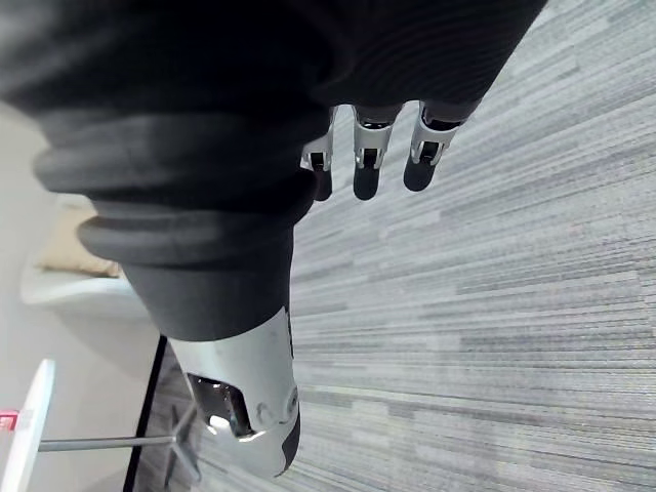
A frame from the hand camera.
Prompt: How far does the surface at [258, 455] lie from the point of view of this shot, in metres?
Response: 0.085 metres

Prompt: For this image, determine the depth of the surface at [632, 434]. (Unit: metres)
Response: 0.410 metres

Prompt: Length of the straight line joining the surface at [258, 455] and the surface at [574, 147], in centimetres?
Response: 72.1 centimetres

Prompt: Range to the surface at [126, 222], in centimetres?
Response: 4.9 centimetres

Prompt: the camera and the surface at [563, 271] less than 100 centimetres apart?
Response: yes

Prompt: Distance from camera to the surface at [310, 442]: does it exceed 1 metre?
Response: no

